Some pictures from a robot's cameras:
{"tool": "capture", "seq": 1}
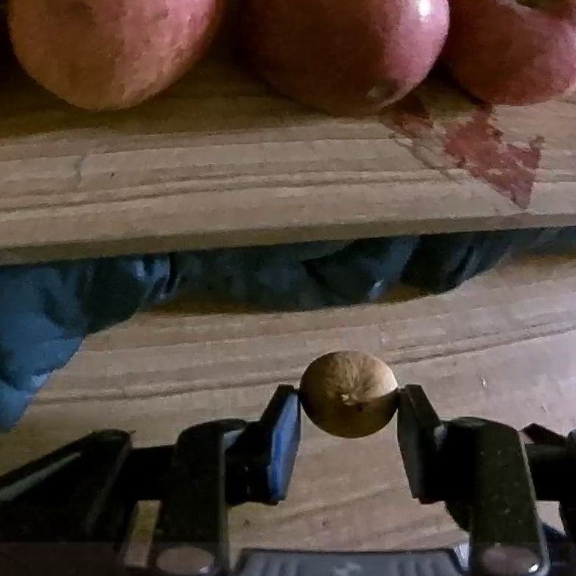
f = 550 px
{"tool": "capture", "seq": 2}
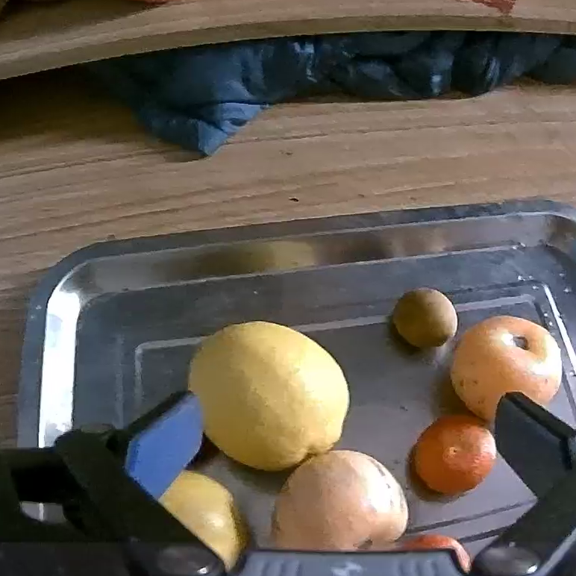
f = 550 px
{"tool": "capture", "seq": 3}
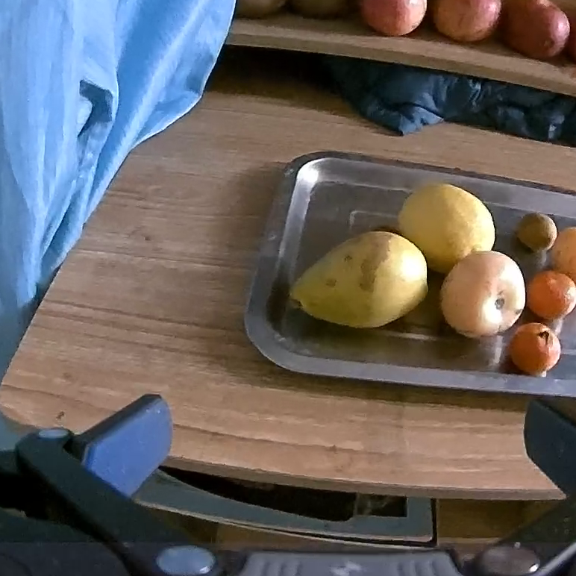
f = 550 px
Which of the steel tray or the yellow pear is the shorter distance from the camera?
yellow pear

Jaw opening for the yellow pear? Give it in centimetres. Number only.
7

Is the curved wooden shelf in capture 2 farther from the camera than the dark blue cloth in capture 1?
Yes.

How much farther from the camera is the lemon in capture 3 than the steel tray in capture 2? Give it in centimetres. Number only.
5

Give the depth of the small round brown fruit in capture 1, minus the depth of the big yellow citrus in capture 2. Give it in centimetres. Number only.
-5

